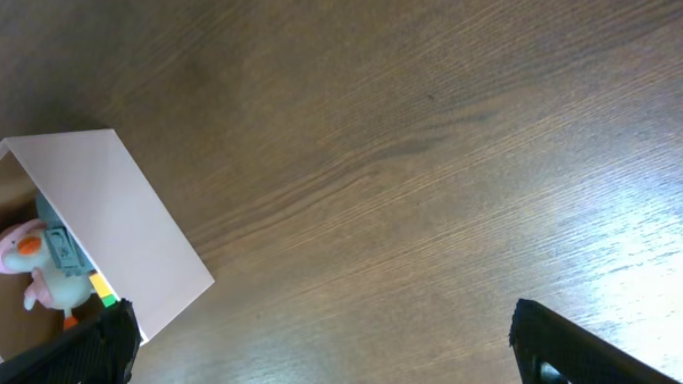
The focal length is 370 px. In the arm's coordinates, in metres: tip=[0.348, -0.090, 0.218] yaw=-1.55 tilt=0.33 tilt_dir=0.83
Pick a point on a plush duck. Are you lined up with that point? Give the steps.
Plush duck: pixel (19, 255)
Spot straight below the gripper: (383, 176)
Gap right in the image ≈ -0.358 m
Gap up in the image ≈ -0.090 m
Image right, in the arm's axes = (cos(yaw), sin(yaw)) = (cos(-1.55), sin(-1.55)) = (0.021, -1.000)
Image up, in the arm's axes = (-sin(yaw), cos(yaw)) = (1.000, 0.021)
Move = gap right × image right + gap up × image up = -0.358 × (0.021, -1.000) + (-0.090) × (1.000, 0.021) = (-0.098, 0.356) m
New position = tip + move = (0.348, -0.090) + (-0.098, 0.356) = (0.250, 0.266) m
Distance to move = √((-0.098)² + 0.356²) = 0.369 m
Lined up (within 0.02 m)? 0.369 ≥ 0.02, so no
